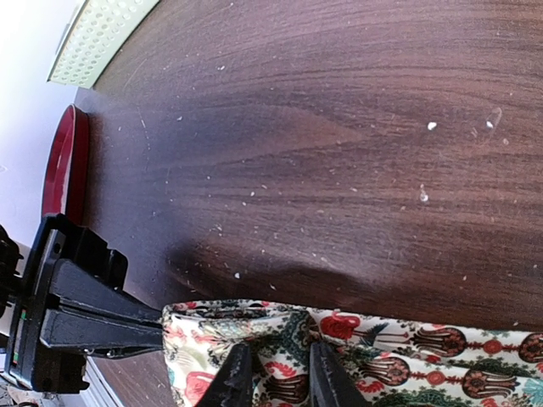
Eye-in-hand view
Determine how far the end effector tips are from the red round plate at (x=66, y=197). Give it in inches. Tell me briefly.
The red round plate at (x=66, y=197) is located 13.2 inches from the end effector's fingertips.

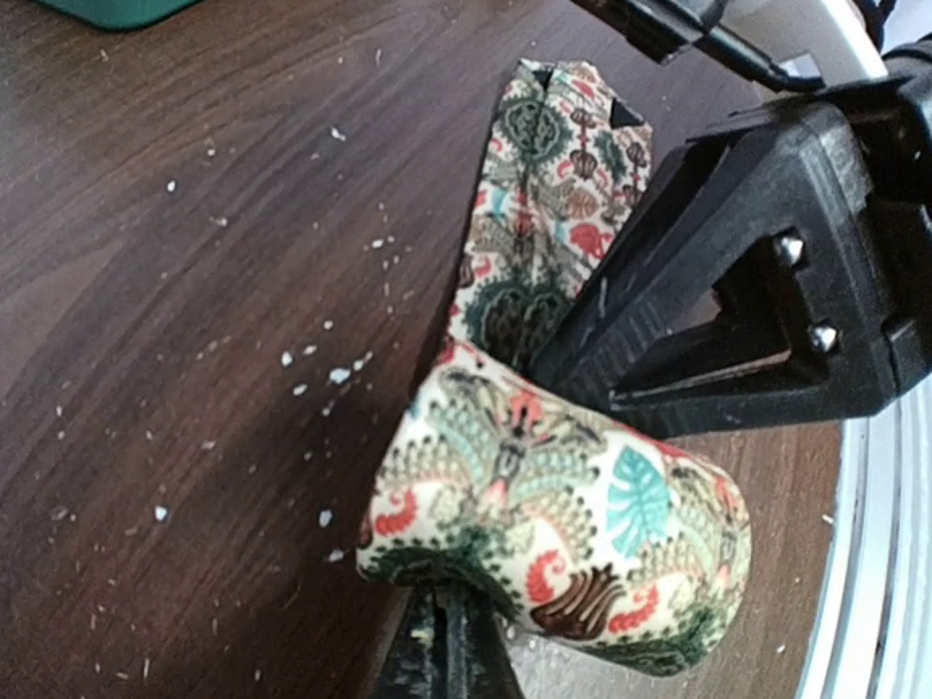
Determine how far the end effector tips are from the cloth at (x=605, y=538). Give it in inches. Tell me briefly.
The cloth at (x=605, y=538) is located 1.6 inches from the end effector's fingertips.

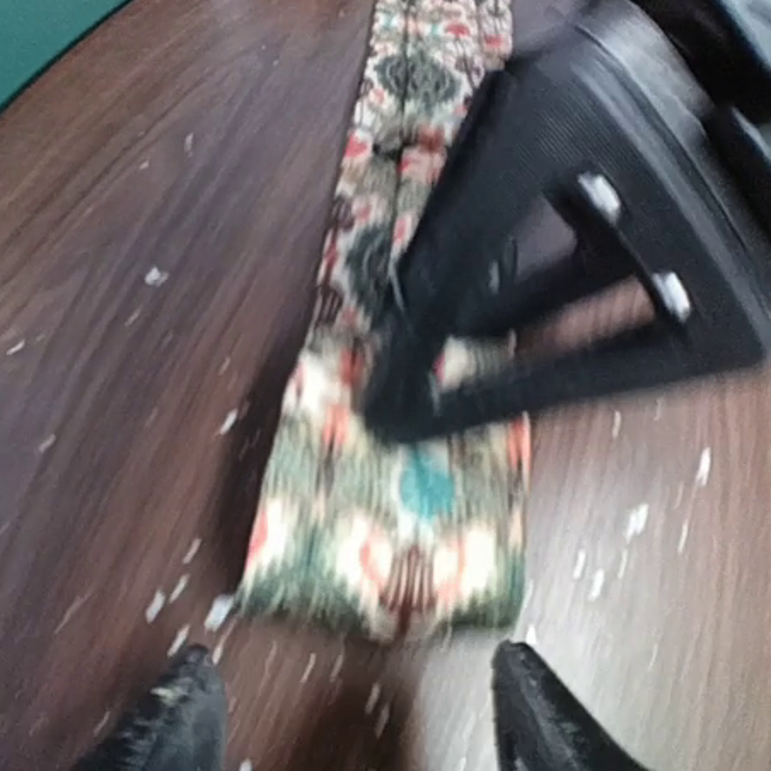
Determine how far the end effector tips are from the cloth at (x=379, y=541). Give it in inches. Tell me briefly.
The cloth at (x=379, y=541) is located 1.0 inches from the end effector's fingertips.

